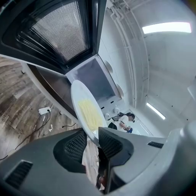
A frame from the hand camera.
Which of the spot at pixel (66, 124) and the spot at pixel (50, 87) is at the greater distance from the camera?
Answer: The spot at pixel (66, 124)
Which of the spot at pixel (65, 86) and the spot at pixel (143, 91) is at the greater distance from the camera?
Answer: The spot at pixel (143, 91)
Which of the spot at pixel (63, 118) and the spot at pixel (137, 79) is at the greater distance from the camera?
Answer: The spot at pixel (137, 79)
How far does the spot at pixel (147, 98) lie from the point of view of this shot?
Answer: Around 2558mm
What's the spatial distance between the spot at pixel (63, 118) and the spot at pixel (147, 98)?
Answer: Around 3639mm
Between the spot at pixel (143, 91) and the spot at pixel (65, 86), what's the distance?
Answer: Around 3852mm
